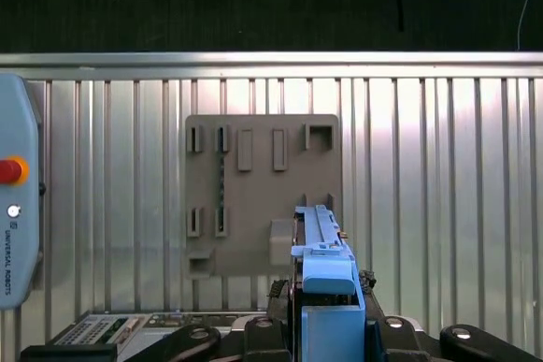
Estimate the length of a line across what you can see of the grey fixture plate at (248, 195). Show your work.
Real size ≈ 21.4 cm
Edge pixels: (262, 115), (263, 274)
Size in pixels = √((263 − 262)² + (274 − 115)²) = 159 px
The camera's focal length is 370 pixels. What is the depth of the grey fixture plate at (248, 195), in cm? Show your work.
Distance from the camera = focal length × real size / size in pixels = 370 × 21.4 / 159 = 49.8 cm
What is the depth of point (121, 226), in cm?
49.8
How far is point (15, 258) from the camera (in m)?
0.454
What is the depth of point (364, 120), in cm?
51.6
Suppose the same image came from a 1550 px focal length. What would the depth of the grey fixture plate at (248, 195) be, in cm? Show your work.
Distance from the camera = focal length × real size / size in pixels = 1550 × 21.4 / 159 = 208.6 cm
